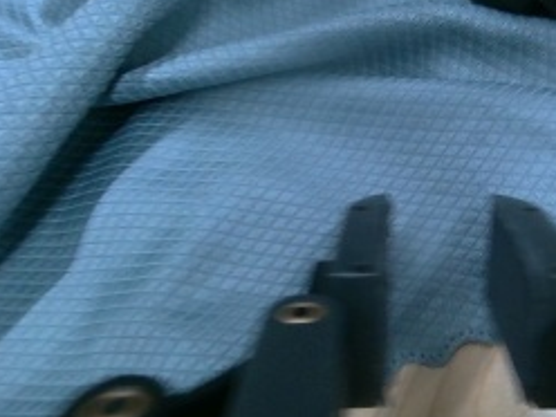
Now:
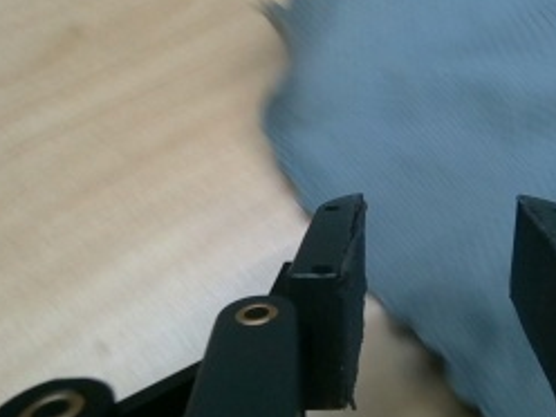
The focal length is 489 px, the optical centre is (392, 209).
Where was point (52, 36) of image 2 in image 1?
out of view
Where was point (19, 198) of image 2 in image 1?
out of view
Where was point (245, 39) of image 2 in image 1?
out of view
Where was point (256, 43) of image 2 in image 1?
out of view
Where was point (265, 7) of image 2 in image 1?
out of view
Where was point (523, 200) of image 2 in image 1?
on the gripper
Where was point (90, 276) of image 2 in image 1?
out of view
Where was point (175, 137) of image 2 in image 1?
out of view
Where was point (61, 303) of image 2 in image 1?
out of view
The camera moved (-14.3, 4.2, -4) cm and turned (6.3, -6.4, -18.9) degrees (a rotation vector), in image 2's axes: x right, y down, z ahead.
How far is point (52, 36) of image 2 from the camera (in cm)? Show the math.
Same point in image 1: out of view, so can't triangulate
Estimated depth ≈ 17.1 cm
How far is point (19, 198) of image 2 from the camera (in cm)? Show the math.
Same point in image 1: out of view, so can't triangulate
Estimated depth ≈ 14.1 cm
